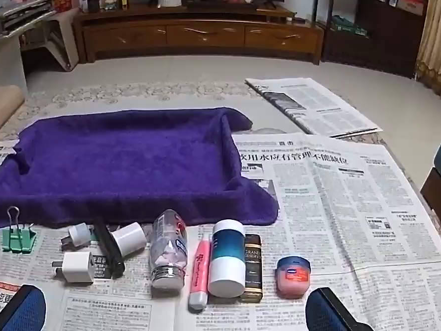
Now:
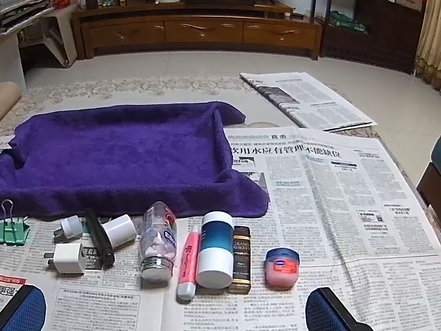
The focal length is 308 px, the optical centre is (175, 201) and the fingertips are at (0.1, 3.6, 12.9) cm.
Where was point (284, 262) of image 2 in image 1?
[295, 270]
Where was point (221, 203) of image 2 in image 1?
[232, 211]
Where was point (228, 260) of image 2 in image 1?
[240, 269]
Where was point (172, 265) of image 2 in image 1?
[184, 274]
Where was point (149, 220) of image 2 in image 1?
[159, 228]
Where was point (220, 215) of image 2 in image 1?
[231, 223]
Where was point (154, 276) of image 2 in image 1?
[165, 286]
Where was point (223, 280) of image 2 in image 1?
[235, 289]
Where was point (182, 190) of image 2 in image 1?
[192, 197]
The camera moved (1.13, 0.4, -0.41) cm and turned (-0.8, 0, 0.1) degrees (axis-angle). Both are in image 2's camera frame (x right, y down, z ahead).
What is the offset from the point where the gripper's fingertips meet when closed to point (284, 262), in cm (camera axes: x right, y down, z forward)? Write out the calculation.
Match in image 1: (295, 270)
Lens distortion: too large to triangulate
Estimated depth ≈ 28.3 cm
Right of the camera ≈ 10.6 cm
Down from the camera ≈ 6.0 cm
Offset = (right, down, depth) − fingertips = (10.6, 6.0, 28.3) − (0.1, 3.6, 12.9) = (10.5, 2.4, 15.4) cm
Between the fingers? no
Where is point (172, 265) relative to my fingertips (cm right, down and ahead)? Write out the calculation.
Match in image 1: (184, 274)
Lens distortion: small
Without the rotation = (184, 274) rotated by (0.8, 0, -0.1) degrees = (184, 269)
Parallax in x = 184 − 172 = 12 px
Pixels from centre = 184 − 175 = 9 px
Depth = (focal length × move right − pixels from centre × move ahead) / parallax = (308 × 1.13 − 9 × (-0.41)) / 12 = (348.04 − (-3.69)) / 12 = 351.73 / 12 = 29.3 cm
Right of the camera = (x − centre x) × depth / focal length = (172 − 175) × 29.3 / 308 = -0.3 cm
Down from the camera = (y − centre y) × depth / focal length = (265 − 201) × 29.3 / 308 = 6.1 cm
Offset = (right, down, depth) − fingertips = (-0.3, 6.1, 29.3) − (0.1, 3.6, 12.9) = (-0.4, 2.5, 16.4) cm
Between the fingers? no
